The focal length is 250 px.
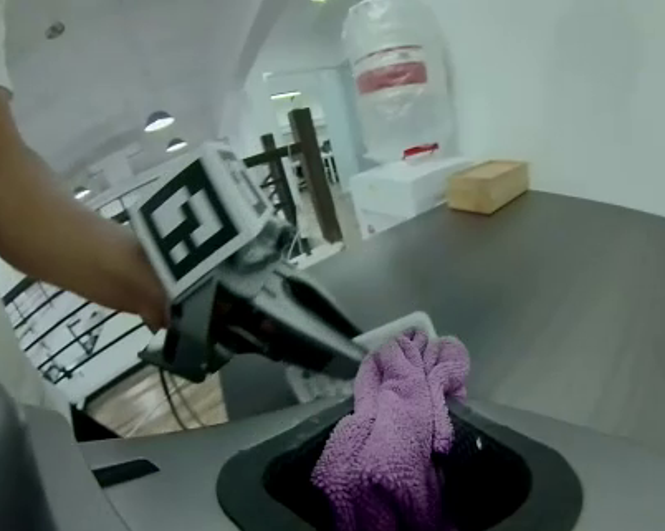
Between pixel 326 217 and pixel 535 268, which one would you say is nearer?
pixel 535 268

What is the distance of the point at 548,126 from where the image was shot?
1.369 ft

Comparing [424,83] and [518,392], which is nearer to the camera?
[518,392]

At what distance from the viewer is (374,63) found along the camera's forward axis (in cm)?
53.4

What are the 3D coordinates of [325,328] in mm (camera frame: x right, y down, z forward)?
(-6, 46, 182)

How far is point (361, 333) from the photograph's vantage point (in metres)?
0.22

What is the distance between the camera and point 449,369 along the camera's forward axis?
97mm

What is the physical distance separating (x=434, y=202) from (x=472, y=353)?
0.50 metres

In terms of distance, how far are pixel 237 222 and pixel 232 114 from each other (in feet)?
16.56

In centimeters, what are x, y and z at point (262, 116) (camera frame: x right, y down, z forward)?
(-122.6, -238.4, 382.4)

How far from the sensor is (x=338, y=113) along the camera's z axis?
418.8cm

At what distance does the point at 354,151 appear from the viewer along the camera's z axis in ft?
14.15

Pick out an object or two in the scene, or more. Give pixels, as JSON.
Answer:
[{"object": "cloth", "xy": [394, 454]}]

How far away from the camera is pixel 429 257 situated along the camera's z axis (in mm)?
385

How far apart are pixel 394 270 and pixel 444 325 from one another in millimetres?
147

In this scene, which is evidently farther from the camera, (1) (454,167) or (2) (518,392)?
(1) (454,167)

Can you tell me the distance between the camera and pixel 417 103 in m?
0.55

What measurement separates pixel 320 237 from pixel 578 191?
203.9 centimetres
